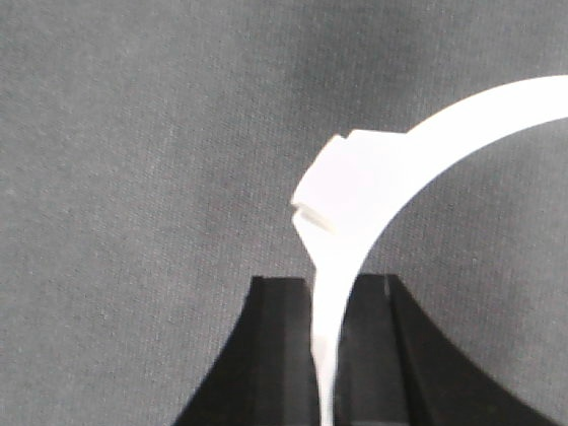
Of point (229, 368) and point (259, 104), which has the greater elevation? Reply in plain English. It's point (229, 368).
